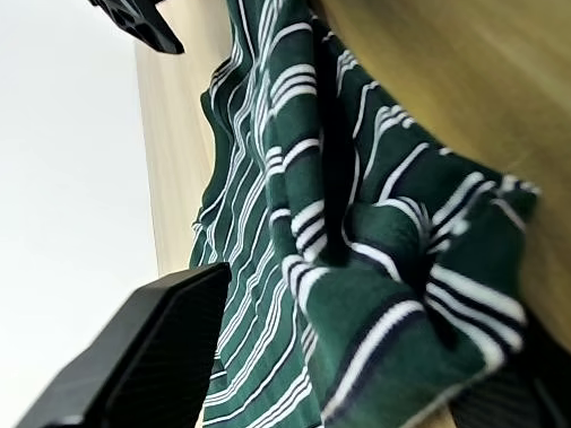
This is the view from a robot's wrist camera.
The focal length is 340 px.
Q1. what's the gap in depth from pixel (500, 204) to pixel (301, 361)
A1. 3.2 inches

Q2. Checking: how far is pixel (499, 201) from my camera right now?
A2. 2.7 inches

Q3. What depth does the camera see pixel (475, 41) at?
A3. 3.3 inches

